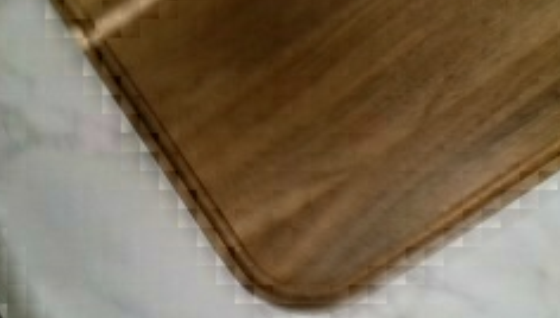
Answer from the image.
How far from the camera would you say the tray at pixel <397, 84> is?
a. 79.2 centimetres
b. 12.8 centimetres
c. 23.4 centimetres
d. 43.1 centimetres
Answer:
d. 43.1 centimetres
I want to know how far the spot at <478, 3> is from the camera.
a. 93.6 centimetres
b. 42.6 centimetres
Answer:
b. 42.6 centimetres
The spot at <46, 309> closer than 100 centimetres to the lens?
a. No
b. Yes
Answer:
b. Yes
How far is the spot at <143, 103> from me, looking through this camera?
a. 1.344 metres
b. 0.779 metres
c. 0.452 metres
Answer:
c. 0.452 metres
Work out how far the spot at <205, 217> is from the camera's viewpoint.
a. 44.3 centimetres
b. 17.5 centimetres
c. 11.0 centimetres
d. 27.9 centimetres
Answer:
a. 44.3 centimetres
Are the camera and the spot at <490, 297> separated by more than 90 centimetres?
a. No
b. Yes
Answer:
a. No
